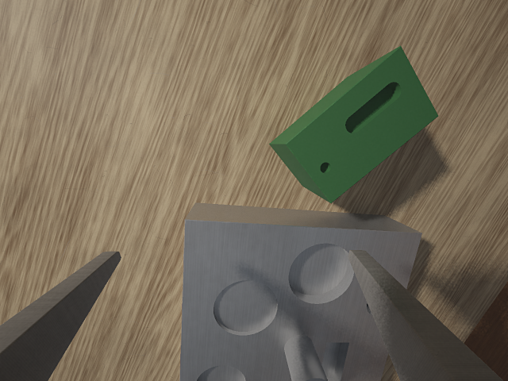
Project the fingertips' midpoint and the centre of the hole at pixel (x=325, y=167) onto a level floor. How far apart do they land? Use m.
0.065
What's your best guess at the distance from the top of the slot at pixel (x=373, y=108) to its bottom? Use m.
0.007
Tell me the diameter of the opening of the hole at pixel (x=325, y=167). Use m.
0.007
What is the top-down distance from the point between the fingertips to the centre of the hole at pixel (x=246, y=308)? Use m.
0.075
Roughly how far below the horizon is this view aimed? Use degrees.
76
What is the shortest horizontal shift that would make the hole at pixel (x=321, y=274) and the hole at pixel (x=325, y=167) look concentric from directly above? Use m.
0.083
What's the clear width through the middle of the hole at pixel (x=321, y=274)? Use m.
0.051
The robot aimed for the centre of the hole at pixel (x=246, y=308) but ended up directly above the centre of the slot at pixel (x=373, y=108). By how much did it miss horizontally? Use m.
0.160
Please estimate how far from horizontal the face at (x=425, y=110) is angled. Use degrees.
0
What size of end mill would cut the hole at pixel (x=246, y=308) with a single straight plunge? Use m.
0.049
